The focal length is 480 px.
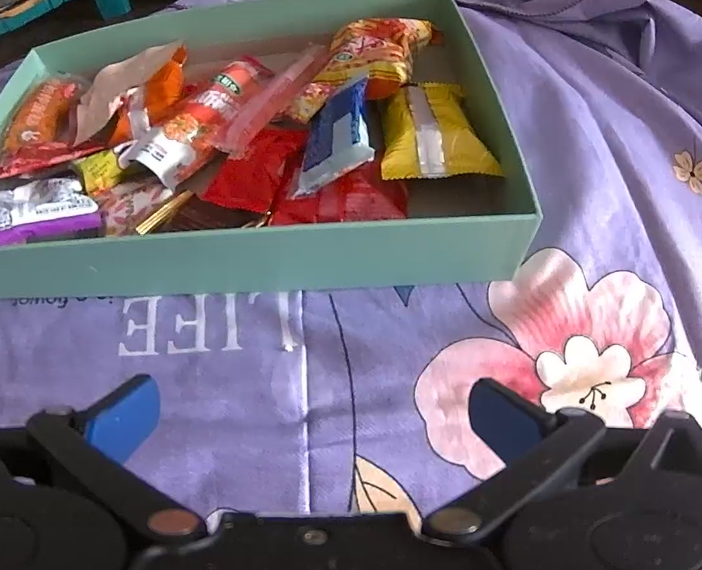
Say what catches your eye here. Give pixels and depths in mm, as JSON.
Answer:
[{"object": "yellow packet", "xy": [435, 134], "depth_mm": 264}]

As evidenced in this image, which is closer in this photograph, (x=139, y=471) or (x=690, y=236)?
(x=139, y=471)

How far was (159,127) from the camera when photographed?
0.939 ft

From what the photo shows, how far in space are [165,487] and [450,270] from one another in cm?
18.3

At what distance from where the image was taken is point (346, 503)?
20.3cm

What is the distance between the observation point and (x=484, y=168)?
0.852ft

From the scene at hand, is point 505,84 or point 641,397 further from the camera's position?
point 505,84

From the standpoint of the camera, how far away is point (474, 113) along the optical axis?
0.301 m

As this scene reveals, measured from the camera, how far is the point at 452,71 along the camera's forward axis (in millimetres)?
345

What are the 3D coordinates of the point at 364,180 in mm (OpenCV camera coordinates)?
(8, -59, 266)

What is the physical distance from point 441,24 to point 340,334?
272mm

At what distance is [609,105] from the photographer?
334 millimetres

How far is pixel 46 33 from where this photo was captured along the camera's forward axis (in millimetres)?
437

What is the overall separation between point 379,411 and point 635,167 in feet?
0.832

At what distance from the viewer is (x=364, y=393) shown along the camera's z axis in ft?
0.761

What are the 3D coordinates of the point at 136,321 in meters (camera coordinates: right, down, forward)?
(-0.123, 0.022, 0.255)

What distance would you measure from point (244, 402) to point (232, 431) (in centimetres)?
1.6

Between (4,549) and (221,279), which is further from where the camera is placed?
(221,279)
